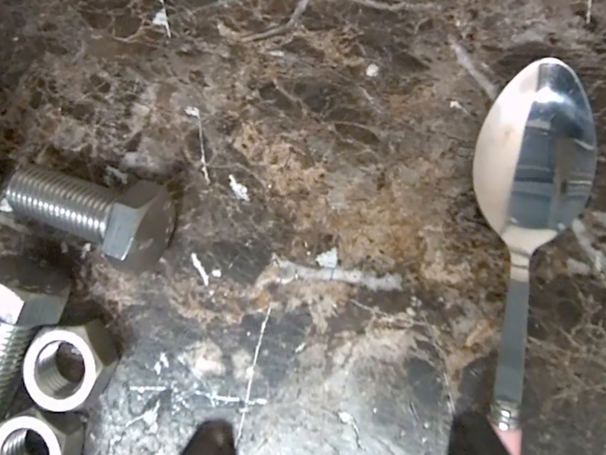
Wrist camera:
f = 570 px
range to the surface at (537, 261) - 177 millimeters
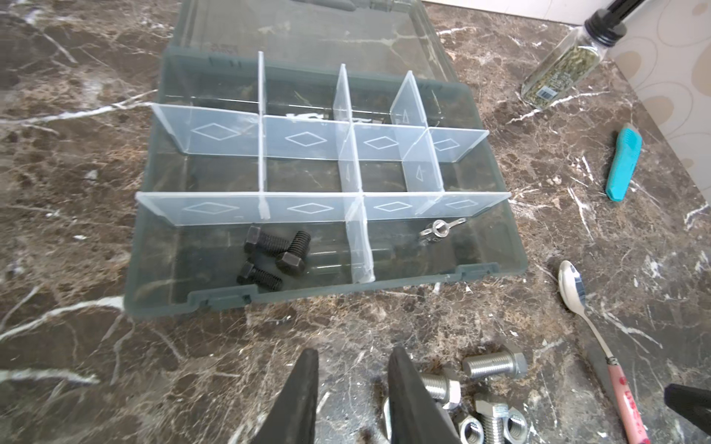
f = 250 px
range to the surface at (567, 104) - 403 millimeters
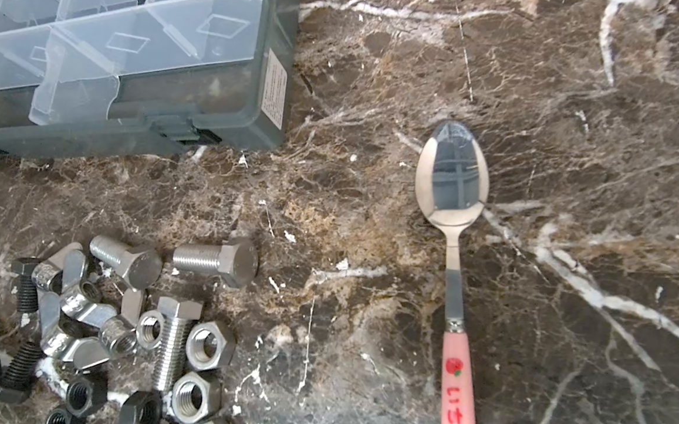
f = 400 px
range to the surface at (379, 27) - 247 millimeters
